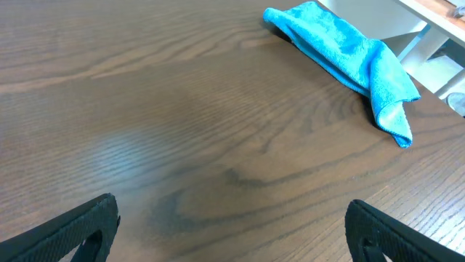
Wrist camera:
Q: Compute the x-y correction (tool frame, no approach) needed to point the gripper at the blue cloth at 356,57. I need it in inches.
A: 7.7 to the right / 0.8 up
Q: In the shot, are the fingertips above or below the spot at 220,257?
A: above
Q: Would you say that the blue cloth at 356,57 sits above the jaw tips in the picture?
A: yes
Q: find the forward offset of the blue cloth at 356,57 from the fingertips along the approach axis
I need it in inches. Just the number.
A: 12.3
